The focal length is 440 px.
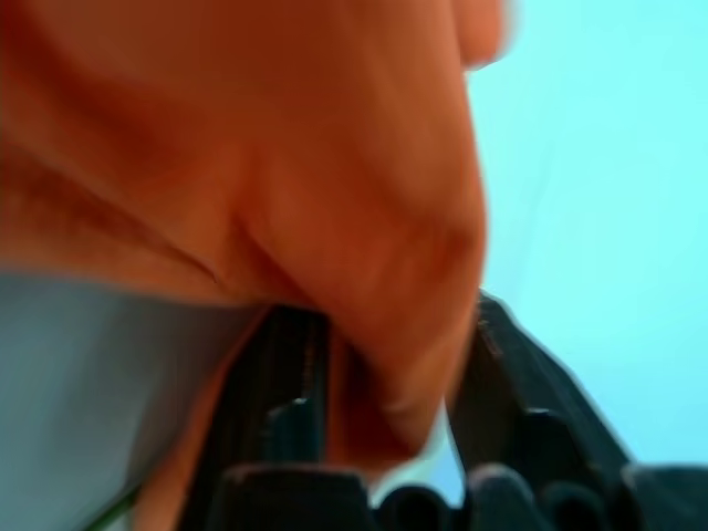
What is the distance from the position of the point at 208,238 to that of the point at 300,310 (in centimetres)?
1.8

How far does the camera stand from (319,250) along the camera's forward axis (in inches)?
2.57

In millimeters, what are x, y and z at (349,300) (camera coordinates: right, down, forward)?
(0, 5, 66)

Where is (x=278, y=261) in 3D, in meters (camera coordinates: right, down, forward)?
(-0.011, -0.001, 0.066)

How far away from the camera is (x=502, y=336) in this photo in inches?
2.58

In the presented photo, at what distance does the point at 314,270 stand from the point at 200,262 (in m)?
0.018

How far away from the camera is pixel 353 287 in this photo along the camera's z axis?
6.5cm

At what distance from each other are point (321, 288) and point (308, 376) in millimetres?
13

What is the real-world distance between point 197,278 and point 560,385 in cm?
5.8

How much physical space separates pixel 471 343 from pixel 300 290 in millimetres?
27

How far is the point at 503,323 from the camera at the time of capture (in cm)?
6.7

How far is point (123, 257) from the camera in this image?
6.7cm

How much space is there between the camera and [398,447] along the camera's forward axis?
76 millimetres

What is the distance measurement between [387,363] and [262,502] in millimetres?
26

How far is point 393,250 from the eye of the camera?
0.212 feet

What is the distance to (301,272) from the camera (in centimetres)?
6.6

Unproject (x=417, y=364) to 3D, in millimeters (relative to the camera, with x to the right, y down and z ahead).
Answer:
(10, 15, 66)

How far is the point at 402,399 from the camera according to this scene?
0.068m
